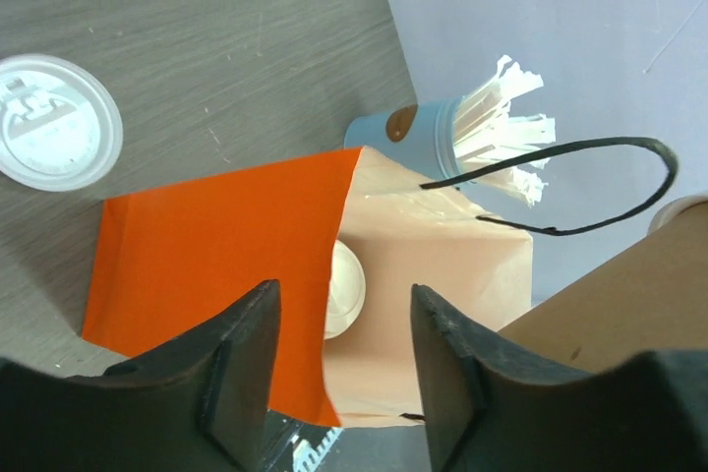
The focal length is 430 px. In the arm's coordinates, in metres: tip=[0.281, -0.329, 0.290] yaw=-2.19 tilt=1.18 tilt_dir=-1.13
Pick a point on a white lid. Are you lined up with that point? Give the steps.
White lid: pixel (42, 112)
Where the gripper would land if lowered vertically: (79, 276)
Gap right in the picture ≈ -0.032 m
Gap up in the picture ≈ 0.117 m
Picture right, in the arm's axes = (cos(yaw), sin(yaw)) = (cos(-2.19), sin(-2.19)) = (-0.580, -0.814)
Picture up, in the arm's axes = (-sin(yaw), cos(yaw)) = (0.814, -0.580)
Move = gap right · picture right + gap up · picture up = -0.032 · (-0.580, -0.814) + 0.117 · (0.814, -0.580) = (0.114, -0.042) m
Goal = tip + move = (0.281, -0.329) + (0.114, -0.042) = (0.395, -0.371) m
Distance to move = √(0.114² + (-0.042)²) = 0.121 m
Lined up (within 0.02 m)? 0.121 ≥ 0.02, so no
